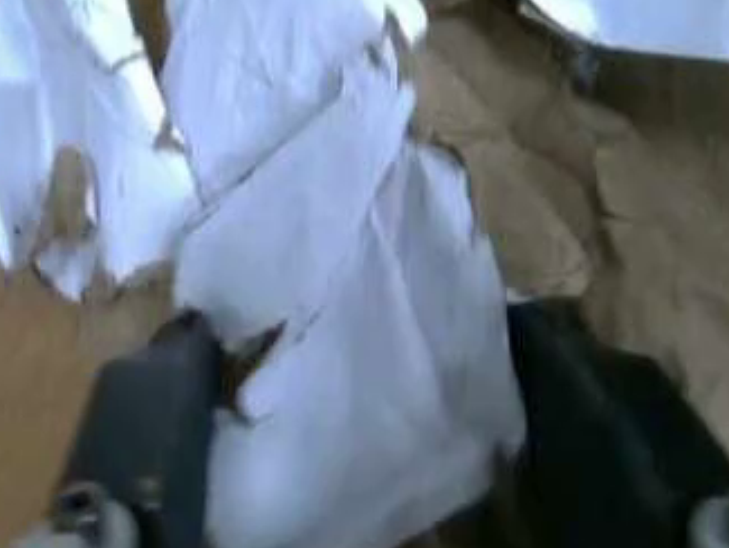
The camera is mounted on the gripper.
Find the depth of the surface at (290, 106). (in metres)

0.130 m

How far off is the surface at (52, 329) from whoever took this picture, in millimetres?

140 mm

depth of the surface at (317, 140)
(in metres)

0.125 m

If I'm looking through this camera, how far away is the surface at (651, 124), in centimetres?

14.8 cm

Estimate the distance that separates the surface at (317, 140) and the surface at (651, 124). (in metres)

0.067 m

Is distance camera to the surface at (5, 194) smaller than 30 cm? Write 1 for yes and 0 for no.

1

